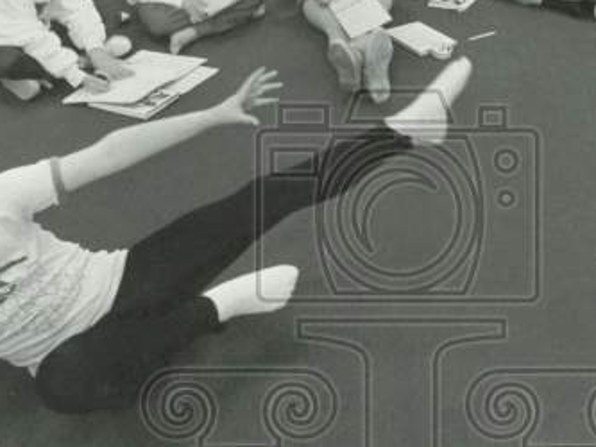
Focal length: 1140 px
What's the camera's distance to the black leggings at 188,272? 2.06 m.
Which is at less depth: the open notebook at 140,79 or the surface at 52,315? The surface at 52,315.
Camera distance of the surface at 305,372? 2.03 m.
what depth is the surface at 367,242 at 2.24 m.
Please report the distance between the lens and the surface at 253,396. 1.99 m.
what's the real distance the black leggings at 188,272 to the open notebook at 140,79 0.77 m.
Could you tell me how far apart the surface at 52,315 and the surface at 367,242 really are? 0.62 m.
